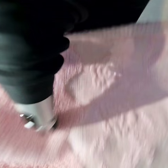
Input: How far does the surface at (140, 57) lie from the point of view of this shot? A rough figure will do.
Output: It's 11 cm away.
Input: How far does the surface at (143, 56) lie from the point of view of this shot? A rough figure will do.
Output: It's 11 cm away.
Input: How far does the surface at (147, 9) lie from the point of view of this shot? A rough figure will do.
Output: It's 15 cm away.
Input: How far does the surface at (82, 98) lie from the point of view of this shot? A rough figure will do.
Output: It's 11 cm away.
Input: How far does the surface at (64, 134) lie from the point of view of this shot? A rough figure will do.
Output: It's 11 cm away.
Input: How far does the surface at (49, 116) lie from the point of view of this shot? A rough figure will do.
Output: It's 8 cm away.
